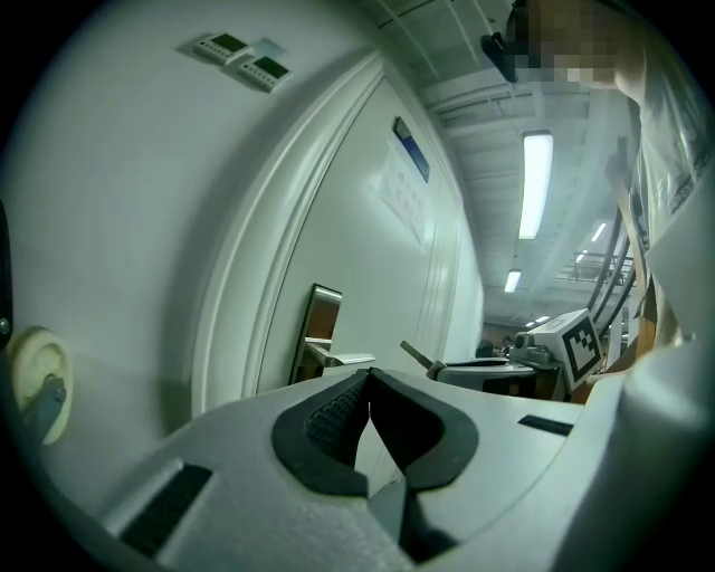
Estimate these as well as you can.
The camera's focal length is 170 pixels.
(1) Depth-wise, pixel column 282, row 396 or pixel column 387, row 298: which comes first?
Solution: It looks like pixel column 282, row 396 is nearer.
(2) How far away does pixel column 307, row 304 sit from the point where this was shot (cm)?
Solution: Around 30.6 centimetres.
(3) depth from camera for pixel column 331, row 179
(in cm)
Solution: Around 31.7 centimetres.
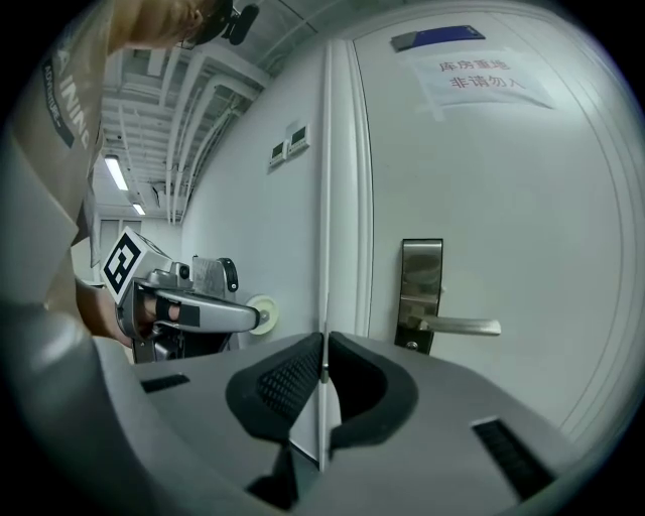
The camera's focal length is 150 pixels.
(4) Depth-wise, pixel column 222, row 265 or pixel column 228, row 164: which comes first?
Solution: It looks like pixel column 222, row 265 is nearer.
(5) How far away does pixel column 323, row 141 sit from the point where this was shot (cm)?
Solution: Around 33.0 centimetres.
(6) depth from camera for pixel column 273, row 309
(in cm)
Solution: Around 46.6 centimetres.
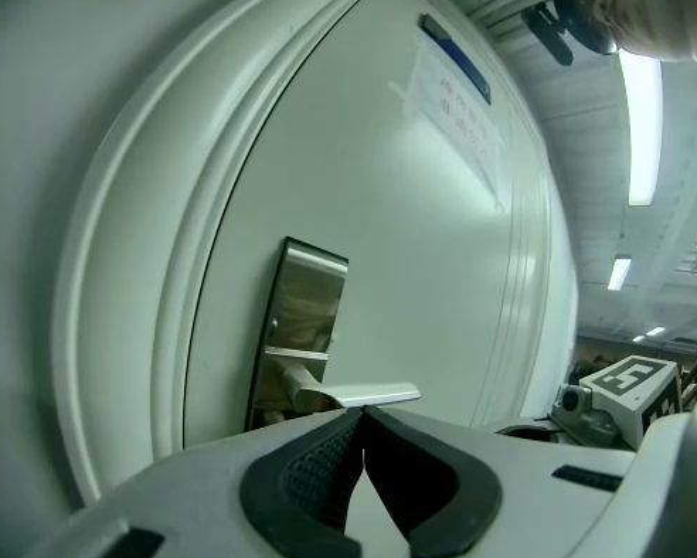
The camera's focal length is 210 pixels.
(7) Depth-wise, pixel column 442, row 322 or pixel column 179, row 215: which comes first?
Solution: It looks like pixel column 179, row 215 is nearer.
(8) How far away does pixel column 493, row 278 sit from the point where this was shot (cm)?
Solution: Around 42.3 centimetres.
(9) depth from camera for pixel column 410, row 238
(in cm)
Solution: Around 28.2 centimetres.
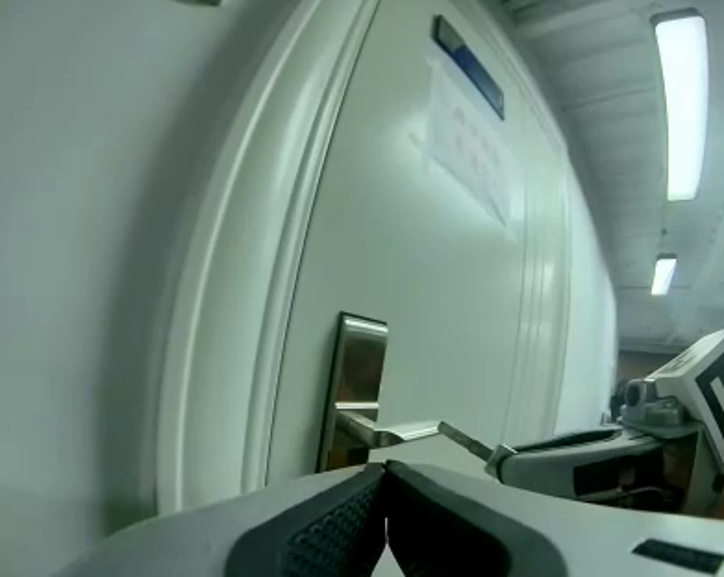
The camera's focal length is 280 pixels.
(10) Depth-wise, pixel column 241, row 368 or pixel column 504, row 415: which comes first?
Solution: It looks like pixel column 241, row 368 is nearer.
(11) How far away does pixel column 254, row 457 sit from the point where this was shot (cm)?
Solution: Around 23.4 centimetres.
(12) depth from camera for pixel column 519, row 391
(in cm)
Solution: Around 62.7 centimetres.
